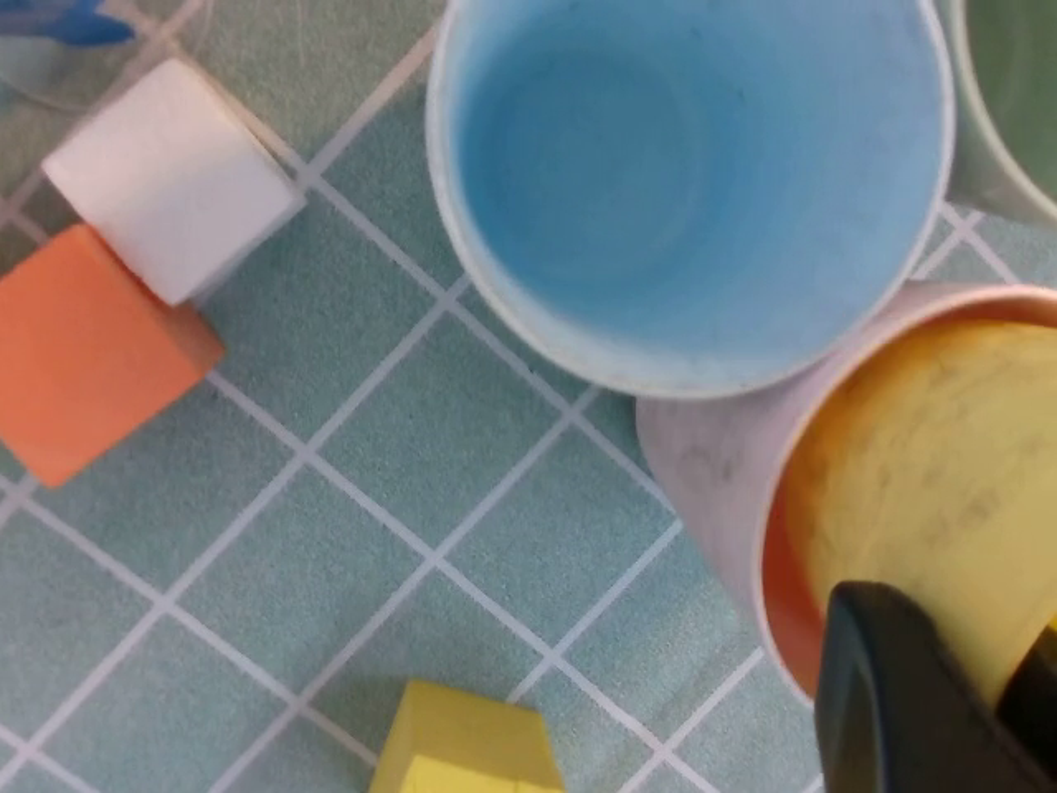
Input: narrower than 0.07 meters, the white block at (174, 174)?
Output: Yes
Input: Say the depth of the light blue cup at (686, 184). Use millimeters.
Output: 222 millimeters
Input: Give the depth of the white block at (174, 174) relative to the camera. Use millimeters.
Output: 190 millimeters
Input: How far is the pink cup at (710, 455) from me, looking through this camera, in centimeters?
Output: 16.8 centimeters
